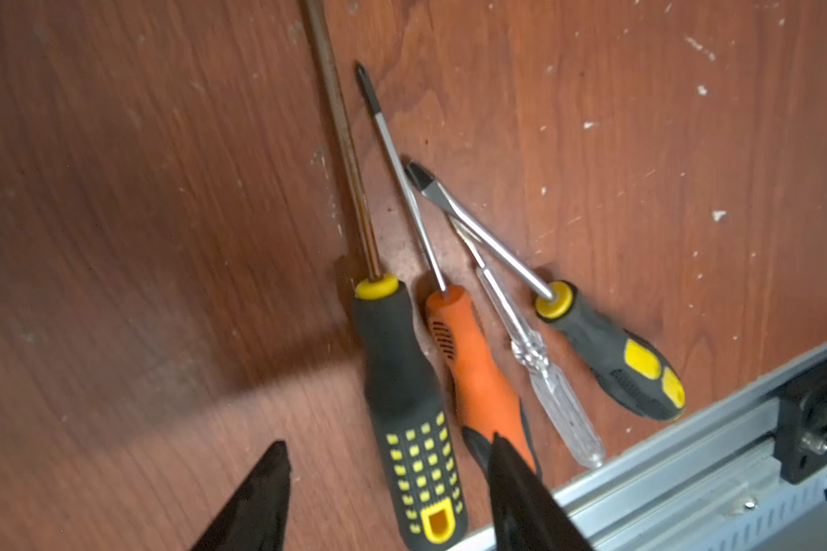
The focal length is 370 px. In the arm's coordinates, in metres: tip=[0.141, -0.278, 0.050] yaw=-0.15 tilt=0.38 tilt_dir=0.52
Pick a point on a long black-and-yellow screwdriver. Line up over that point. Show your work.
Long black-and-yellow screwdriver: at (404, 388)
Where the gripper would land: (363, 389)
Offset right in the image: about 0.012 m
Offset up in the image: about 0.002 m
Image right, in the arm's axes = (cos(yaw), sin(yaw)) = (cos(-0.15), sin(-0.15)) = (0.989, -0.149)
Image up, in the arm's axes = (-sin(yaw), cos(yaw)) = (0.149, 0.989)
Move = offset right * image right + offset up * image up = 0.012 * (0.989, -0.149) + 0.002 * (0.149, 0.989) = (0.012, 0.000) m
New position = tip + move = (0.141, -0.278) + (0.012, 0.000) = (0.153, -0.278) m
Length of the move = sqrt(0.012^2 + 0.000^2) = 0.012 m
Lined up before moving (within 0.02 m)? 0.012 < 0.02, so yes
